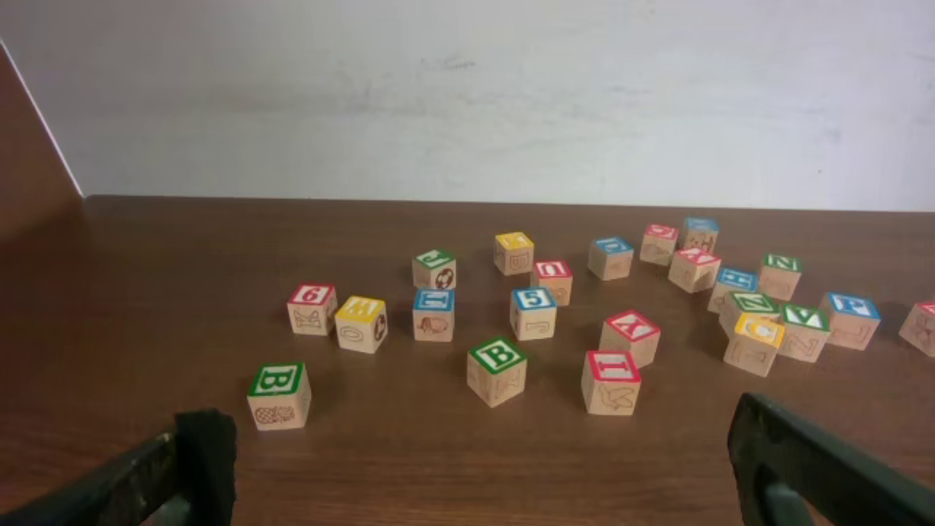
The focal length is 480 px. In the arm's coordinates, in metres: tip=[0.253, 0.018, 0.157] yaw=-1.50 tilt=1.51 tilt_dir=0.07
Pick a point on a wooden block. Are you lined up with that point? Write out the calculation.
Wooden block: pixel (281, 392)
Where the gripper would land if lowered vertically: below the picture
Error right in the picture ≈ -0.115 m
Error up in the picture ≈ 0.147 m
Picture right, in the arm's axes = (cos(yaw), sin(yaw)) = (cos(-1.50), sin(-1.50)) = (0.071, -0.997)
Picture up, in the arm's axes = (-sin(yaw), cos(yaw)) = (0.997, 0.071)
Move = error right × picture right + error up × picture up = -0.115 × (0.071, -0.997) + 0.147 × (0.997, 0.071) = (0.138, 0.125) m
Target = tip + move = (0.253, 0.018) + (0.138, 0.125) = (0.391, 0.143) m
Distance to move = √(0.138² + 0.125²) = 0.186 m
Lined up (within 0.02 m)? 0.186 ≥ 0.02, so no
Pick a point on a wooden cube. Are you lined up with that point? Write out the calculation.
Wooden cube: pixel (494, 358)
Where the gripper would land if lowered vertically: below the picture
Error right in the picture ≈ 0.019 m
Error up in the picture ≈ 0.180 m
Picture right, in the arm's axes = (cos(yaw), sin(yaw)) = (cos(-1.50), sin(-1.50)) = (0.071, -0.997)
Picture up, in the arm's axes = (-sin(yaw), cos(yaw)) = (0.997, 0.071)
Move = error right × picture right + error up × picture up = 0.019 × (0.071, -0.997) + 0.180 × (0.997, 0.071) = (0.181, -0.006) m
Target = tip + move = (0.253, 0.018) + (0.181, -0.006) = (0.434, 0.012) m
Distance to move = √(0.181² + (-0.006)²) = 0.181 m
Lined up (within 0.02 m)? 0.181 ≥ 0.02, so no
